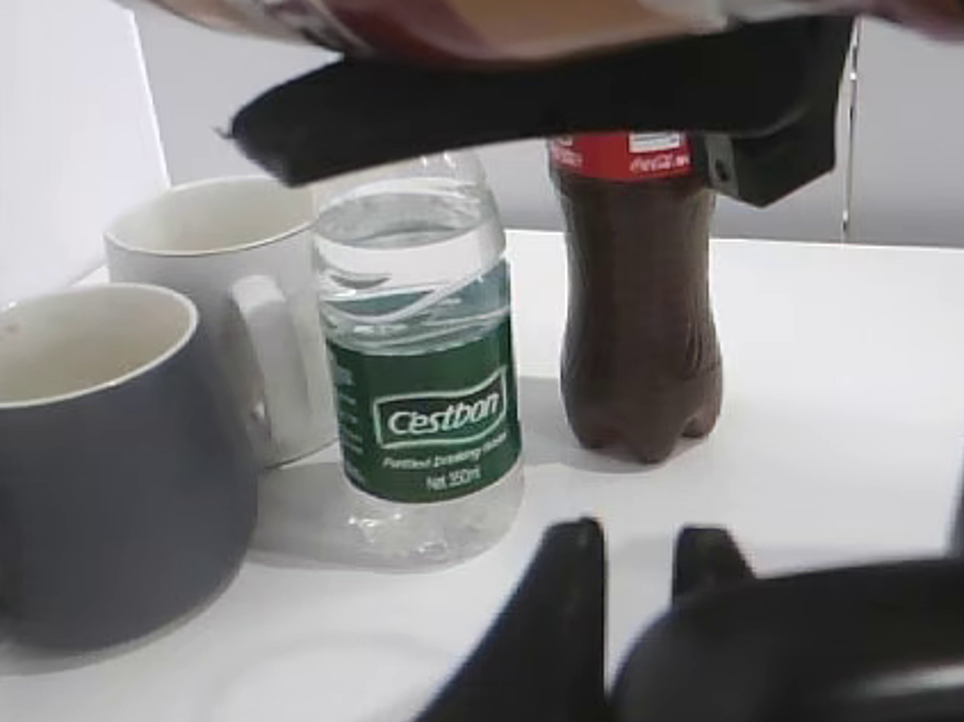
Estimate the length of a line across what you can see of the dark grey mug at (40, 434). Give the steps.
Real size ≈ 11.1 cm
Endpoints: (12, 306), (87, 651)
Size in pixels = sqrt((87 - 12)^2 + (651 - 306)^2) = 353 px
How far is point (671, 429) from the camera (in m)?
0.413
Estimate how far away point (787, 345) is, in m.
0.497
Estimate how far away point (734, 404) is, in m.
0.453
